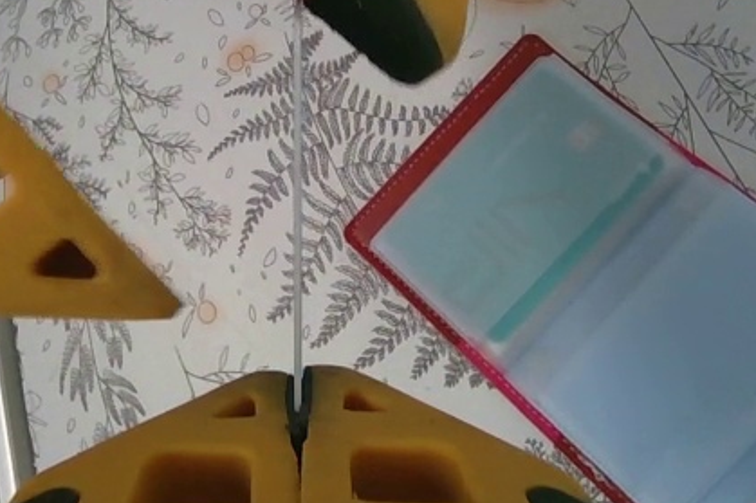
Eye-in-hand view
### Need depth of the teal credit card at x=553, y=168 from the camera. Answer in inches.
About 9.9 in.

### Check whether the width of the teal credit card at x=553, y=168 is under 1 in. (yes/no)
No.

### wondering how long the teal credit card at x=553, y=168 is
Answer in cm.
I'd say 9.4 cm.

